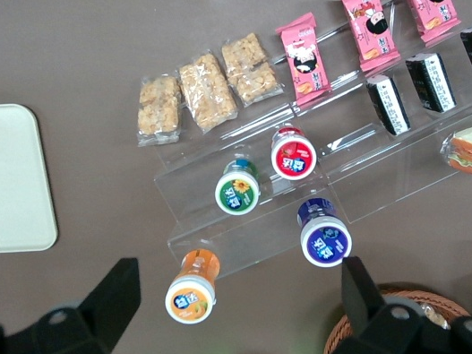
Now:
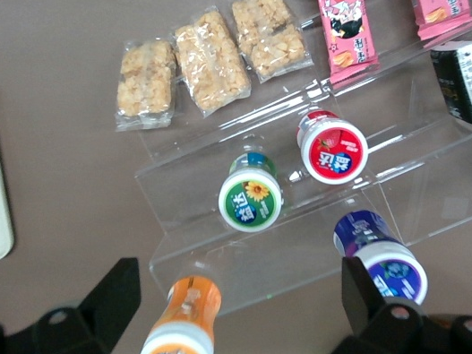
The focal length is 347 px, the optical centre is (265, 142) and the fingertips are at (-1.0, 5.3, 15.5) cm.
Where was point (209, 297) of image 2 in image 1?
[211, 263]
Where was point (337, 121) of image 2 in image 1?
[294, 136]
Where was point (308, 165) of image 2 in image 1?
[275, 167]
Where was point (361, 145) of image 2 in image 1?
[311, 152]
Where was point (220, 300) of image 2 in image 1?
[219, 266]
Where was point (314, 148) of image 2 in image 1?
[279, 155]
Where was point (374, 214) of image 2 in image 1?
[325, 200]
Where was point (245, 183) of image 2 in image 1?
[233, 181]
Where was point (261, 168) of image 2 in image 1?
[245, 170]
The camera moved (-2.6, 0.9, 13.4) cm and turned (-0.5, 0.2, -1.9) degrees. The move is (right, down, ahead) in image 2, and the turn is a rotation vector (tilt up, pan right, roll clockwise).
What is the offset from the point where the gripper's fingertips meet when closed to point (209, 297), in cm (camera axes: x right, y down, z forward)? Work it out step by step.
Match in image 1: (211, 263)
Lens distortion: small
With the camera's turn undone = (211, 263) rotated by (0.5, -0.2, 1.9) degrees = (206, 258)
Shift in y = 258 - 297 = -39 px
Pixels from centre = 258 - 142 = 116 px
Depth = (focal length * move down - pixels from centre * move ahead) / shift = (347 * 0.9 - 116 * 13.4) / (-39) = (312.3 - 1554.4) / (-39) = -1242.1 / (-39) = 31.8 cm
Right of the camera ~ -5.2 cm
Down from the camera ~ 14.4 cm
Offset = (right, down, depth) - fingertips = (-5.2, 14.4, 31.8) - (-1.0, 5.3, 15.5) = (-4.2, 9.1, 16.3) cm
Would the fingertips close on that exact spot? no
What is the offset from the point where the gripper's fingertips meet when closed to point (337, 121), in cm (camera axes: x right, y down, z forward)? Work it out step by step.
Match in image 1: (294, 136)
Lens distortion: small
With the camera's turn undone = (294, 136) rotated by (0.5, -0.2, 1.9) degrees = (293, 134)
Shift in x = 293 - 337 = -44 px
Pixels from centre = 293 - 265 = 28 px
Depth = (focal length * move right - pixels from centre * move ahead) / shift = (347 * (-2.6) - 28 * 13.4) / (-44) = (-902.2 - 375.2) / (-44) = -1277.4 / (-44) = 29.0 cm
Right of the camera = (x - centre x) * depth / focal length = (337 - 265) * 29.0 / 347 = 6.0 cm
Down from the camera = (y - centre y) * depth / focal length = (121 - 142) * 29.0 / 347 = -1.8 cm
Offset = (right, down, depth) - fingertips = (6.0, -1.8, 29.0) - (-1.0, 5.3, 15.5) = (7.0, -7.1, 13.5) cm
Would the fingertips close on that exact spot? no
